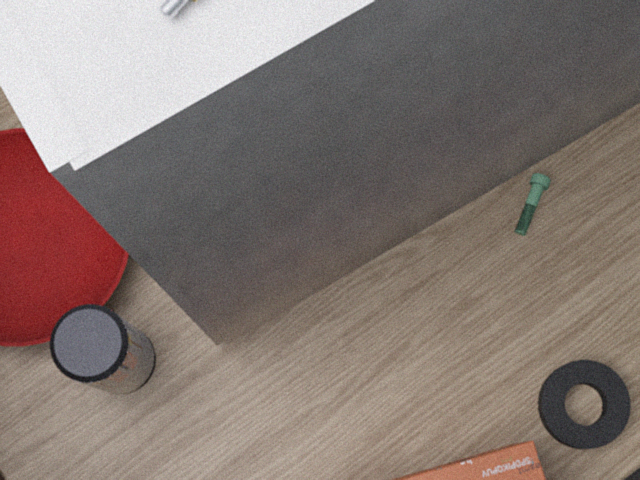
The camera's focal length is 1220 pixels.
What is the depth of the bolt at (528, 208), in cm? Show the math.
Real size ≈ 5.0 cm
Opposite edges: (519, 234), (542, 175)
Size in pixels = sqrt((542 - 519)^2 + (234 - 175)^2) = 63 px
Distance from the camera = focal length * real size / size in pixels = 1220 * 5.0 / 63 = 96.8 cm
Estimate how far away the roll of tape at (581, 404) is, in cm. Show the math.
Real size ≈ 6.9 cm
Opposite edges: (538, 404), (630, 404)
Size in pixels = 630 - 538 = 92 px
Distance from the camera = focal length * real size / size in pixels = 1220 * 6.9 / 92 = 91.5 cm
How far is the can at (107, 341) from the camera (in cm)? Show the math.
Real size ≈ 5.0 cm
Opposite edges: (86, 384), (120, 316)
Size in pixels = sqrt((120 - 86)^2 + (384 - 316)^2) = 76 px
Distance from the camera = focal length * real size / size in pixels = 1220 * 5.0 / 76 = 80.3 cm
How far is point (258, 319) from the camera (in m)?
0.91
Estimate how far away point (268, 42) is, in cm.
40.4
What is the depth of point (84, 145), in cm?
39.8
